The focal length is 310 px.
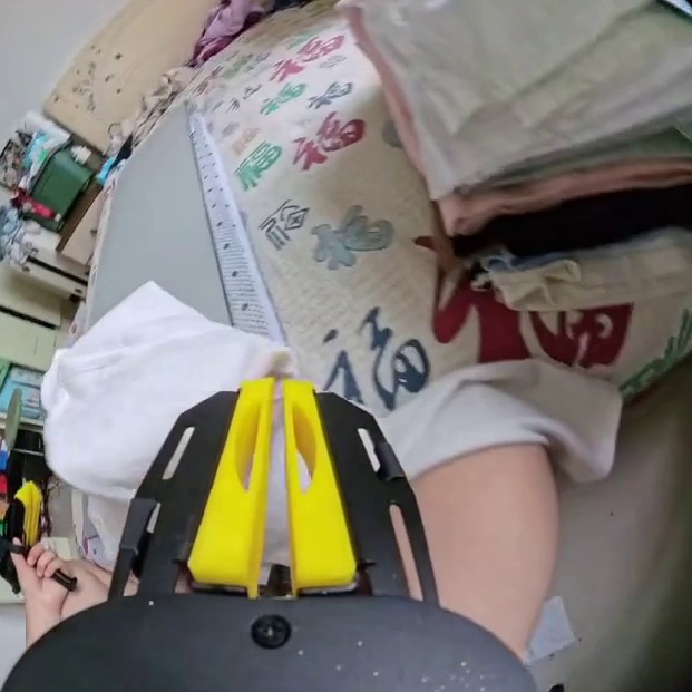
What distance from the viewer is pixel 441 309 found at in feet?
0.877

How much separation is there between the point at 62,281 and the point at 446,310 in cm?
242.8

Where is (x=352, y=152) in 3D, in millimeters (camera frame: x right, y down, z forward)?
(19, -259, 388)

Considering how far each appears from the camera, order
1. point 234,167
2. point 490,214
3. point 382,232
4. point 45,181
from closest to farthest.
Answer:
point 490,214 → point 382,232 → point 234,167 → point 45,181

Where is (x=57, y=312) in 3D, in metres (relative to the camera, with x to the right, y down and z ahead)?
(-2.354, -0.383, 1.897)

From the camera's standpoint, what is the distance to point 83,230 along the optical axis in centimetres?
140.1

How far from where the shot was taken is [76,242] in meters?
1.426

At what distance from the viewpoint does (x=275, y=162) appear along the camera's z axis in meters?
0.463

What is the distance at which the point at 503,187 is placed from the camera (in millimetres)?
206

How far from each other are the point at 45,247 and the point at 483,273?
2.355m

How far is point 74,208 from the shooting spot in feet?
4.725

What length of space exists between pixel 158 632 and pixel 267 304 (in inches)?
13.57

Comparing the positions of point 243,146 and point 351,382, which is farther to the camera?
point 243,146

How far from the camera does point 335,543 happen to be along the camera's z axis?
0.060 m

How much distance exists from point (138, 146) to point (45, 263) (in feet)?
3.625

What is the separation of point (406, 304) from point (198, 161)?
25.31 inches

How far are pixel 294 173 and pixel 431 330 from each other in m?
0.320

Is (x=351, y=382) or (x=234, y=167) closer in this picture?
(x=351, y=382)

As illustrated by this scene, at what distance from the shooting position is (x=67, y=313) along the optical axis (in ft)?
6.500

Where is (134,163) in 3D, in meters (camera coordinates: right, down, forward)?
(-0.832, -0.818, 1.022)

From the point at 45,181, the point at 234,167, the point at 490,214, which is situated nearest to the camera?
the point at 490,214

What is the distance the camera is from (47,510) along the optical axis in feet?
4.667

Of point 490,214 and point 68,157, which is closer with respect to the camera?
point 490,214
